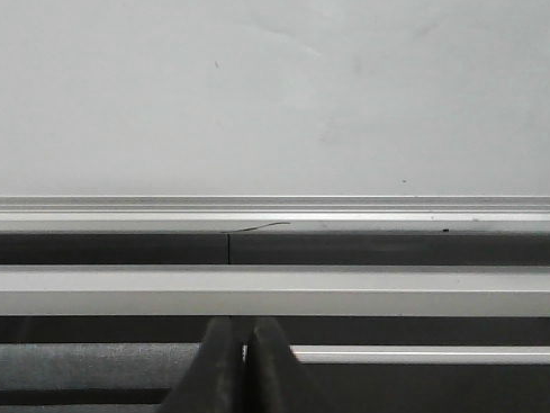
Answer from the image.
distance from camera to the surface at column 225, row 313: 0.28 metres.
depth of the surface at column 172, row 290: 0.27 metres.
camera-to-surface at column 366, row 61 distance: 0.21 metres.
nearest pick (the surface at column 324, row 32, the surface at column 448, row 311): The surface at column 324, row 32.
